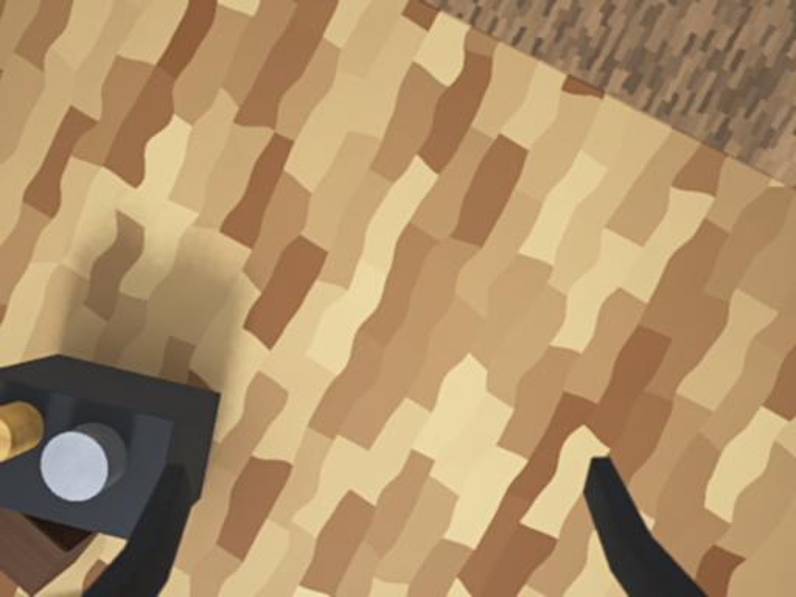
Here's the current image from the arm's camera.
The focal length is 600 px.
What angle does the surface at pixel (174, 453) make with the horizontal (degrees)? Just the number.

89

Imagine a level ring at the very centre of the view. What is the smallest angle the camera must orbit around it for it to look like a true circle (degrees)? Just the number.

6

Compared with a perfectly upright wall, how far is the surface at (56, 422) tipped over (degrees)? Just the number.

90

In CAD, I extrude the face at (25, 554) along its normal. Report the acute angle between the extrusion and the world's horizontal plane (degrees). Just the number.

90

